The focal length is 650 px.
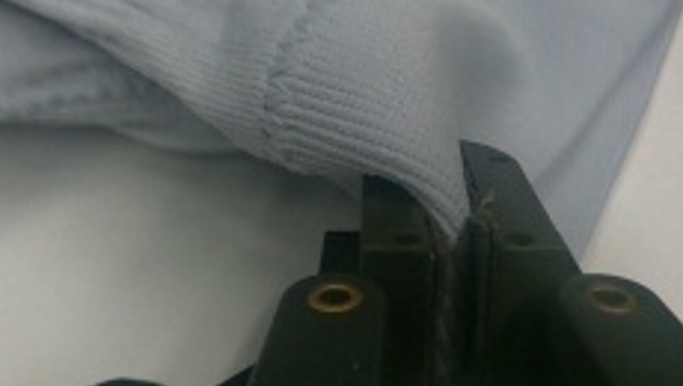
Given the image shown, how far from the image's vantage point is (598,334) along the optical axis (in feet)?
0.22

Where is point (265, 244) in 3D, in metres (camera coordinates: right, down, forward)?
(-0.016, 0.011, 0.138)

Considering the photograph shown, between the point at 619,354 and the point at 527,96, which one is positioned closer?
the point at 619,354

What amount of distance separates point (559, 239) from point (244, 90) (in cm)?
5.1

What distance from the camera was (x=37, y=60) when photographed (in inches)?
4.73

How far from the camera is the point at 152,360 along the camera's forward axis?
5.04 inches

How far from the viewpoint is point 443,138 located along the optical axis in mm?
98

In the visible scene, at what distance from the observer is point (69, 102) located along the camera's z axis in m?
0.12

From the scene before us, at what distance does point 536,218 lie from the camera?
87mm

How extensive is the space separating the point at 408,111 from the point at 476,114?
0.04 metres

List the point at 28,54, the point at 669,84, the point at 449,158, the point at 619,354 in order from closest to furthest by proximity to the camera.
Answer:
the point at 619,354 < the point at 449,158 < the point at 28,54 < the point at 669,84

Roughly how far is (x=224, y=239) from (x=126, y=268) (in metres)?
0.02

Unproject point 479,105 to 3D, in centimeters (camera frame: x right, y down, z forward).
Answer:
(2.9, -1.8, 13.1)

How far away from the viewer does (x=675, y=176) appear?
0.14 meters

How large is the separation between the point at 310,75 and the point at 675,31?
10.4 centimetres

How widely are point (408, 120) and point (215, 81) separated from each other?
1.26 inches

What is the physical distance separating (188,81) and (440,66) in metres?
0.04

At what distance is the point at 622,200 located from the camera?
0.433ft

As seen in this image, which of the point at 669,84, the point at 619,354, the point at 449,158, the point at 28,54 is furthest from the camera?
the point at 669,84

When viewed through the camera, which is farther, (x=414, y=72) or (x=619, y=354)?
(x=414, y=72)

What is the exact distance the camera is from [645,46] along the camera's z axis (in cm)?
14.9

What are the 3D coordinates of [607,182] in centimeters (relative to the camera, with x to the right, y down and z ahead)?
(5.4, -0.2, 12.9)

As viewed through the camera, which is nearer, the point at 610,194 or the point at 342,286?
the point at 342,286
